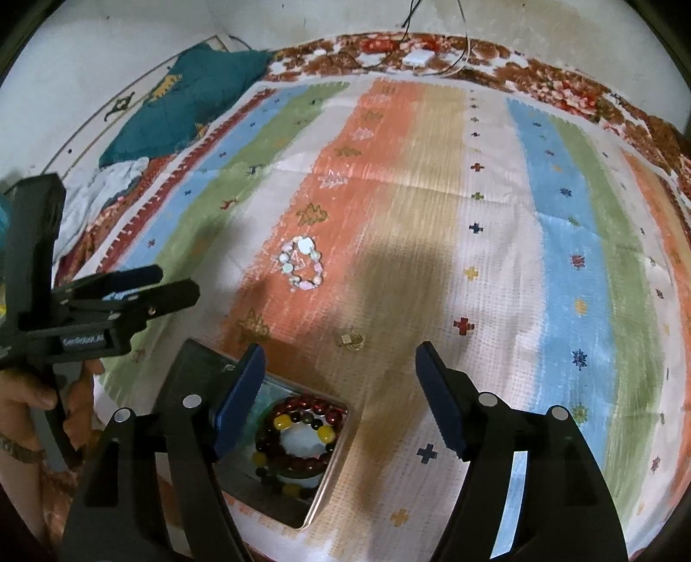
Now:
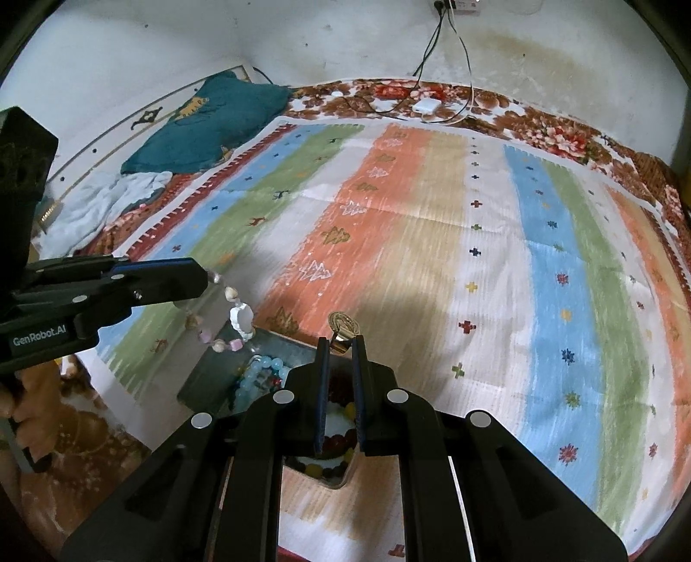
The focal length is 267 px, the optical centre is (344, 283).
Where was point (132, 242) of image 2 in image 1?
[111, 241]
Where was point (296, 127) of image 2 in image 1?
[275, 91]
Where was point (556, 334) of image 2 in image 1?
[568, 332]
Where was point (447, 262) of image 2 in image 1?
[442, 241]
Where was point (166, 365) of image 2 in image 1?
[147, 376]
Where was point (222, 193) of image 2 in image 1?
[196, 175]
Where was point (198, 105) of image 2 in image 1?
[171, 83]
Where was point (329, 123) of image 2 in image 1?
[311, 83]
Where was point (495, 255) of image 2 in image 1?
[499, 232]
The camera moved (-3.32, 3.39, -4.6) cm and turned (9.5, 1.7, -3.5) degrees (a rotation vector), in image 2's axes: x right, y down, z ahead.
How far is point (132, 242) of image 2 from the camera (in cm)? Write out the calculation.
Same point in image 1: (111, 241)
Lens distortion: too large to triangulate
Depth ≈ 41.8 cm
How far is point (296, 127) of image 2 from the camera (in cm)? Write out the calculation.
Same point in image 1: (275, 91)
Lens distortion: too large to triangulate
Depth ≈ 71.3 cm
